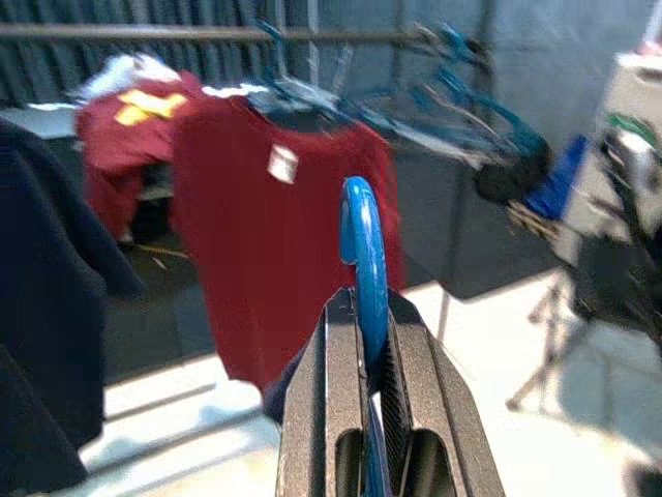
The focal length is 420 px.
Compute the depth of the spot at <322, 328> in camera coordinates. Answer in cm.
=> Looks like 8.5 cm.
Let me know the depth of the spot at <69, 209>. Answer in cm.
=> That's 63.1 cm.
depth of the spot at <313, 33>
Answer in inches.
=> The depth is 25.7 in.
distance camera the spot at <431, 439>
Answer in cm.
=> Roughly 6.6 cm from the viewpoint.
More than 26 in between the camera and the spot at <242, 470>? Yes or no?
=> Yes.
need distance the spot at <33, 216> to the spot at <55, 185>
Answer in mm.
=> About 59 mm.
